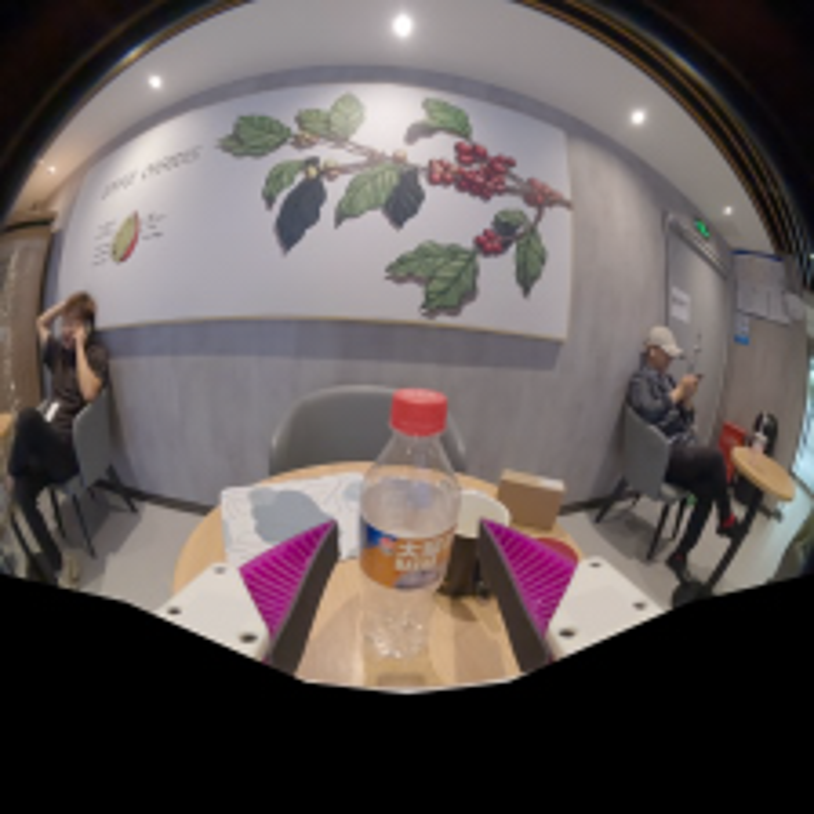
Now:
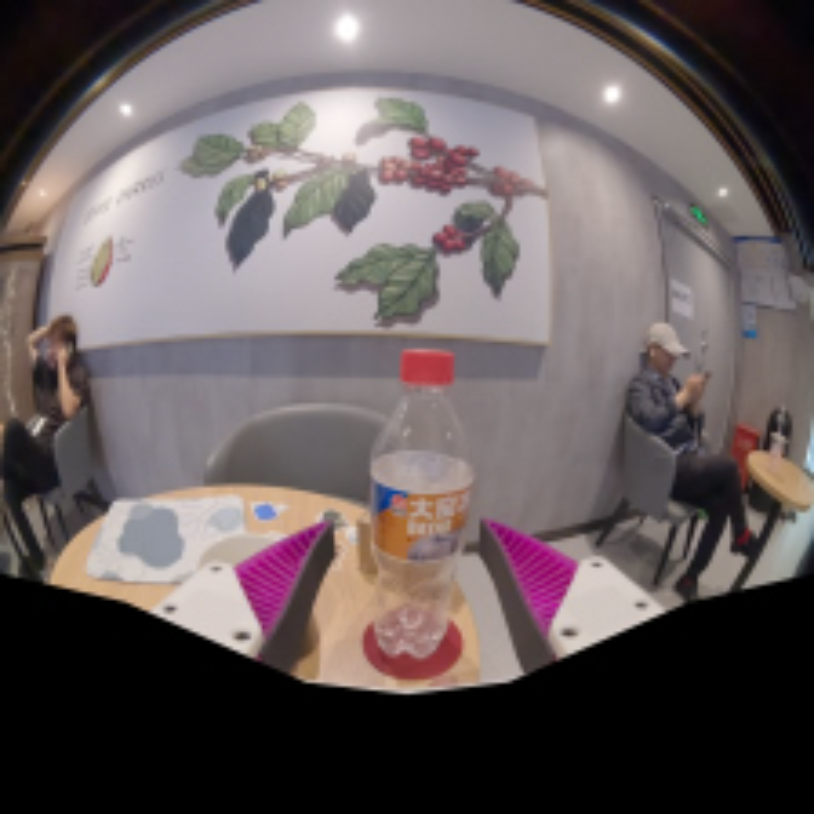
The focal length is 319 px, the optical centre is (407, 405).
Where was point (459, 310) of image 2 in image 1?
[493, 306]
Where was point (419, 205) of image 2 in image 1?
[463, 208]
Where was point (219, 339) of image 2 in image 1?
[264, 321]
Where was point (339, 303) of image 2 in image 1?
[389, 293]
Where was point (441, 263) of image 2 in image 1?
[481, 263]
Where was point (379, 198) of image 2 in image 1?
[428, 197]
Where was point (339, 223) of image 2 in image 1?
[390, 218]
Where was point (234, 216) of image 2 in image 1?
[283, 200]
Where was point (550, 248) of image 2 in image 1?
[572, 256]
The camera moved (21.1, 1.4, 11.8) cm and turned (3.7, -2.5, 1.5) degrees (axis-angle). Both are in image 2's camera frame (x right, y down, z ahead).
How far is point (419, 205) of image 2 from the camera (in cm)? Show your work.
Match in image 1: (463, 208)
Lens distortion: too large to triangulate
Estimated depth ≈ 102.5 cm
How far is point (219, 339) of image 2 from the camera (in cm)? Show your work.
Match in image 1: (264, 321)
Lens distortion: too large to triangulate
Estimated depth ≈ 108.6 cm
